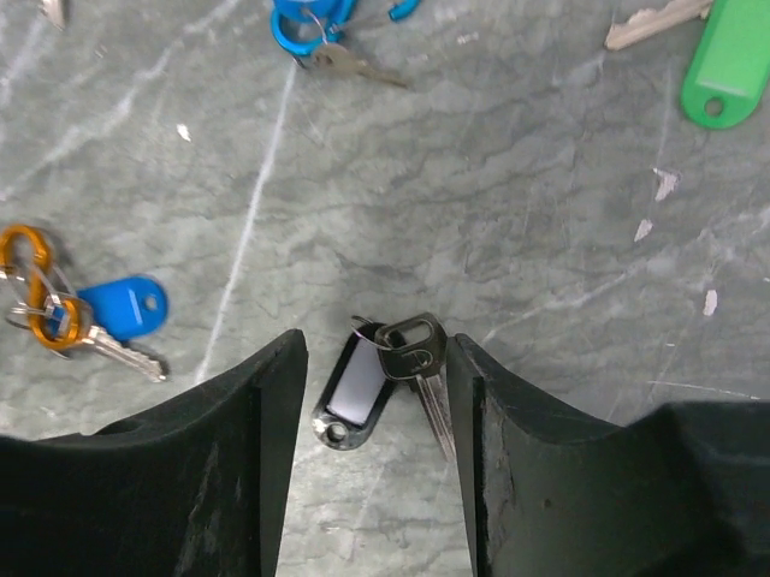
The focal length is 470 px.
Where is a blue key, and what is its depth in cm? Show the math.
Pixel: (129, 305)
Endpoints: (118, 281), (132, 338)
Apparent span = √((132 − 118)² + (338 − 281)²) = 59 px
Physical span ≈ 2.2 cm
Depth = focal length × physical span / apparent span = 470 × 2.2 / 59 = 17.5 cm
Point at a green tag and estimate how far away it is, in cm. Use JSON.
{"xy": [726, 81], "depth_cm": 14.2}
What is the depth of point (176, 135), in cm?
16.9
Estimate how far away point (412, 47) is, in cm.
15.6
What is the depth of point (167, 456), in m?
0.061
